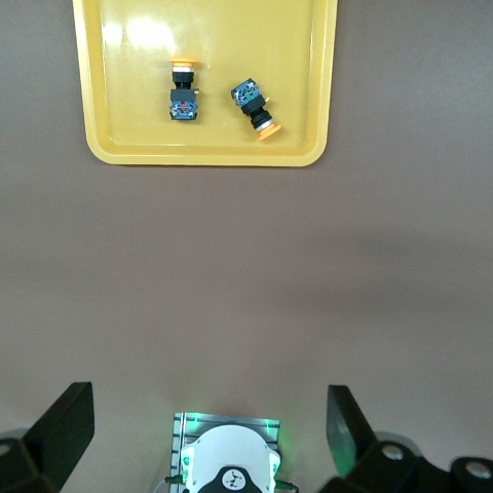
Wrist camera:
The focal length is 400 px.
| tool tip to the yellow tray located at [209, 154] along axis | 42.2 centimeters. |
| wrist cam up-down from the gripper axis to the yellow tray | 14.5 centimeters up. |
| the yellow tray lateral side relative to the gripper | Left. |
